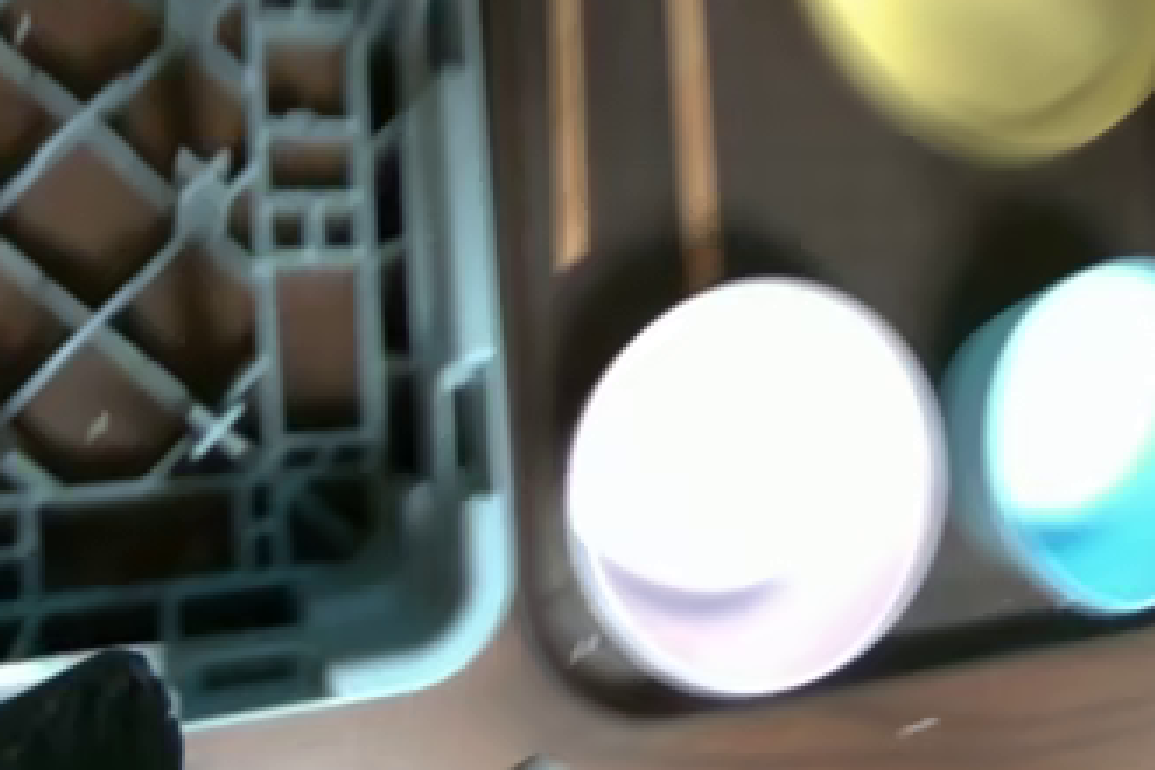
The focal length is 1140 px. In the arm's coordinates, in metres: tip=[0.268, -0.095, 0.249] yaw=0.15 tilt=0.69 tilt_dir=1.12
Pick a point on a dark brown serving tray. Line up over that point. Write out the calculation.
Dark brown serving tray: pixel (943, 236)
Going straight down, the gripper lands at: (318, 512)
Gap right in the image: about 0.219 m
Gap up in the image: about 0.097 m
Image right, in the arm's axes = (cos(yaw), sin(yaw)) = (cos(0.15), sin(0.15)) = (0.989, 0.149)
Image up, in the arm's axes = (-sin(yaw), cos(yaw)) = (-0.149, 0.989)
Move = gap right * image right + gap up * image up = 0.219 * (0.989, 0.149) + 0.097 * (-0.149, 0.989) = (0.202, 0.129) m
New position = tip + move = (0.268, -0.095) + (0.202, 0.129) = (0.470, 0.034) m
Distance to move = sqrt(0.202^2 + 0.129^2) = 0.240 m
Lined up to begin with (within 0.02 m)? 0.240 >= 0.02, so no
